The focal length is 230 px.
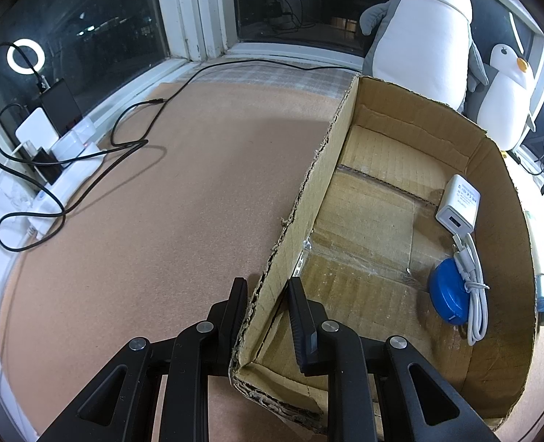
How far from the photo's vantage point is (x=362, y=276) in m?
0.133

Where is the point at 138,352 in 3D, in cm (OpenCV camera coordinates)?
(-4.7, 4.6, 5.8)

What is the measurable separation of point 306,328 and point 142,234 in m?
0.143

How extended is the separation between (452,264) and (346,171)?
0.116m

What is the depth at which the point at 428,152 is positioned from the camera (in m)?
0.200

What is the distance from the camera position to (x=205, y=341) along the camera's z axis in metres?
0.070

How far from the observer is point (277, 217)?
0.164m

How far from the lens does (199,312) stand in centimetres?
12.8

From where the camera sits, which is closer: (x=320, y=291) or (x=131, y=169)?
(x=320, y=291)

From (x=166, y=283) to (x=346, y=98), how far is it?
0.186 m

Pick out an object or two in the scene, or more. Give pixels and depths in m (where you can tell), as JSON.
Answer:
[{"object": "open cardboard box", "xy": [505, 188]}, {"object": "white charger", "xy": [457, 203], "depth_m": 0.135}, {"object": "blue round disc", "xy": [445, 294], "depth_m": 0.108}, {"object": "coiled white cable", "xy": [473, 294]}, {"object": "power strip", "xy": [64, 173]}]

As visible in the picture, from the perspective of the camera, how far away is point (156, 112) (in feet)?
0.855

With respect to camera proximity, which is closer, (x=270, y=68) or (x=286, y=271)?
(x=286, y=271)

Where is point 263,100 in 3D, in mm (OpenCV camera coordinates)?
(-10, -154, 259)

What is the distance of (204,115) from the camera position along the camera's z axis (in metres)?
0.246

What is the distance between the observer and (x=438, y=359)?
97 millimetres

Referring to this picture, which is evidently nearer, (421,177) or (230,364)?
(230,364)

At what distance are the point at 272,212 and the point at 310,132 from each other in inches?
4.31
